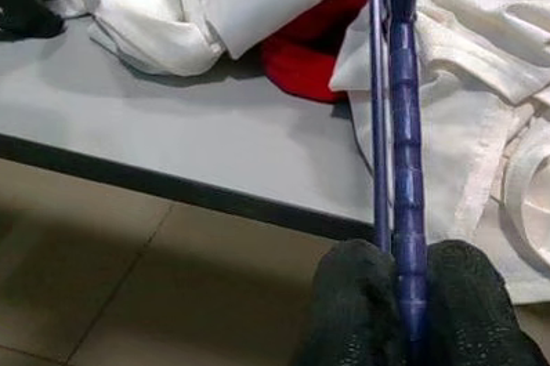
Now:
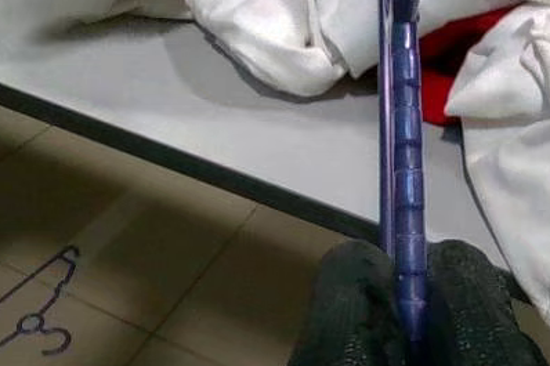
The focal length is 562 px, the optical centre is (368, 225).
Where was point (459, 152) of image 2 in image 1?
[350, 126]
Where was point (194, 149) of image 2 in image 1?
[75, 147]
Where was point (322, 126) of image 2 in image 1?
[210, 113]
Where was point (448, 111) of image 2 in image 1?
[333, 86]
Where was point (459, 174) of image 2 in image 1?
[352, 147]
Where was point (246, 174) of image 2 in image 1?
[134, 167]
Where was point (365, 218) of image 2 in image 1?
[262, 198]
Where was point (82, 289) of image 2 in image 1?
out of view
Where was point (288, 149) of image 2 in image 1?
[176, 139]
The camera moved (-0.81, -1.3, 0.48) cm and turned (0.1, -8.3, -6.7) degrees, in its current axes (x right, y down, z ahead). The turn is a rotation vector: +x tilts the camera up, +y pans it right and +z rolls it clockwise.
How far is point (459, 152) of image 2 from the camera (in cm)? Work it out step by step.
Match in image 1: (350, 126)
Lens distortion: small
With the camera's turn undone = (350, 126) rotated by (-0.1, 8.3, 6.7) degrees = (443, 130)
Disparity in y = 130 - 152 = -22 px
Pixels from centre = 130 - 225 = -95 px
Depth = (focal length * move down - pixels from centre * move ahead) / disparity = (562 * (-1.3) - (-95) * 0.48) / (-22) = (-730.6 - (-45.6)) / (-22) = -685 / (-22) = 31.1 cm
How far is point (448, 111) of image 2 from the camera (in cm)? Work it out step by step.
Match in image 1: (333, 86)
Lens distortion: small
With the camera's turn undone = (333, 86) rotated by (-0.1, 8.3, 6.7) degrees = (431, 88)
Disparity in y = 88 - 111 = -23 px
Pixels from centre = 88 - 225 = -137 px
Depth = (focal length * move down - pixels from centre * move ahead) / disparity = (562 * (-1.3) - (-137) * 0.48) / (-23) = (-730.6 - (-65.76)) / (-23) = -664.84 / (-23) = 28.9 cm
